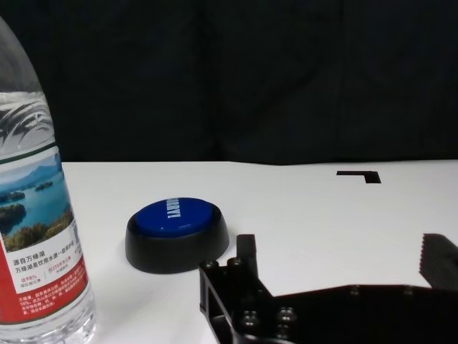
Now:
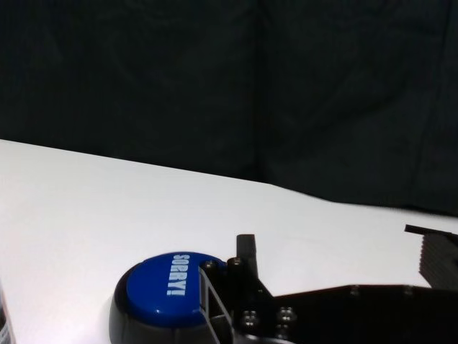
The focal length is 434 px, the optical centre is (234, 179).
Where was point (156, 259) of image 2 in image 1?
[153, 204]
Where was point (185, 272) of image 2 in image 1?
[178, 204]
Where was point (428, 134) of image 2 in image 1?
[343, 99]
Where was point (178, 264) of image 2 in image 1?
[172, 202]
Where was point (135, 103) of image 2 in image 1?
[105, 110]
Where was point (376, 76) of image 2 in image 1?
[298, 60]
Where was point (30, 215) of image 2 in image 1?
hidden
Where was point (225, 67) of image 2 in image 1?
[178, 69]
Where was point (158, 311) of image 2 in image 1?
[162, 228]
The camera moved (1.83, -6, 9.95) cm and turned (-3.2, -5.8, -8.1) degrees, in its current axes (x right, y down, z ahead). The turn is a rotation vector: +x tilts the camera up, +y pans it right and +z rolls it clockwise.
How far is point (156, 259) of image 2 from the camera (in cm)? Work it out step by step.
Same point in image 1: (153, 204)
Lens distortion: small
Corrected for the turn = (153, 204) rotated by (3.2, 5.8, 8.1) degrees = (197, 171)
Shift in y = 171 - 259 = -88 px
Pixels from centre = 171 - 179 = -8 px
Depth = (focal length × move down - pixels from centre × move ahead) / shift = (434 × (-6) - (-8) × 9.95) / (-88) = (-2604 - (-79.6)) / (-88) = -2524.4 / (-88) = 28.7 cm
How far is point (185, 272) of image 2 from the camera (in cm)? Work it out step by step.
Same point in image 1: (178, 204)
Lens distortion: small
Corrected for the turn = (178, 204) rotated by (3.2, 5.8, 8.1) degrees = (221, 175)
Shift in y = 175 - 272 = -97 px
Pixels from centre = 175 - 179 = -4 px
Depth = (focal length × move down - pixels from centre × move ahead) / shift = (434 × (-6) - (-4) × 9.95) / (-97) = (-2604 - (-39.8)) / (-97) = -2564.2 / (-97) = 26.4 cm
